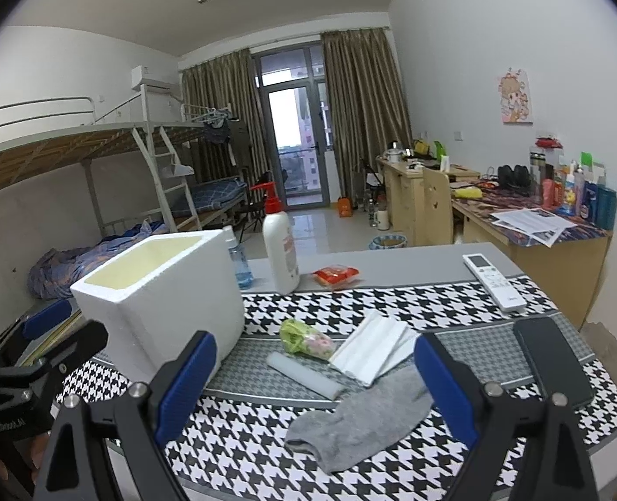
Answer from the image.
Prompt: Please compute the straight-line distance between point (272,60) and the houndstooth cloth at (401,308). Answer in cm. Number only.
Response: 433.7

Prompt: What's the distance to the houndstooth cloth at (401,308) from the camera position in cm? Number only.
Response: 38.9

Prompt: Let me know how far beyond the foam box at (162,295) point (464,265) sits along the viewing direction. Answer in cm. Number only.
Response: 23.5

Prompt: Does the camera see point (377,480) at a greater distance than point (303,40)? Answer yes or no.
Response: no

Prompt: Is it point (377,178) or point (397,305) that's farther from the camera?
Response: point (377,178)

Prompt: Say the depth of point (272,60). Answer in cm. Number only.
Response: 337.6

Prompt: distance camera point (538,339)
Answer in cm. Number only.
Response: 23.8

